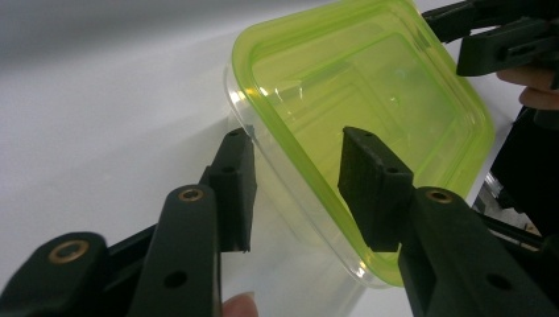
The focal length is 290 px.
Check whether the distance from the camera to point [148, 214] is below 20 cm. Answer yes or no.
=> Yes
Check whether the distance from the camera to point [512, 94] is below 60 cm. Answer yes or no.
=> Yes
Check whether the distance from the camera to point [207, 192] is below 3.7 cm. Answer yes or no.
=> No
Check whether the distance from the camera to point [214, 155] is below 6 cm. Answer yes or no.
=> No
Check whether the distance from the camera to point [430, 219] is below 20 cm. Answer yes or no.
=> Yes
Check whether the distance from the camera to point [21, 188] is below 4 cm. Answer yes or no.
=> No
